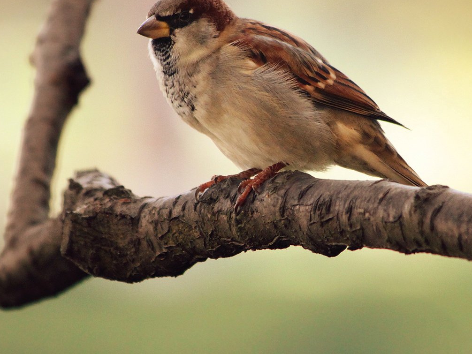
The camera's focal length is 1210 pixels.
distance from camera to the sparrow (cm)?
approx. 45.6 cm
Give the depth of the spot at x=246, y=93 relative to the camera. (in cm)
approx. 45.5 cm
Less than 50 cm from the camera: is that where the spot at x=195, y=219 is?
yes
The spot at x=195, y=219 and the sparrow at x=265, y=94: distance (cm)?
approx. 9.5 cm
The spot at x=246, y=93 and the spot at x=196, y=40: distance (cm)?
approx. 3.2 cm
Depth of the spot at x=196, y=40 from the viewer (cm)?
approx. 46.9 cm
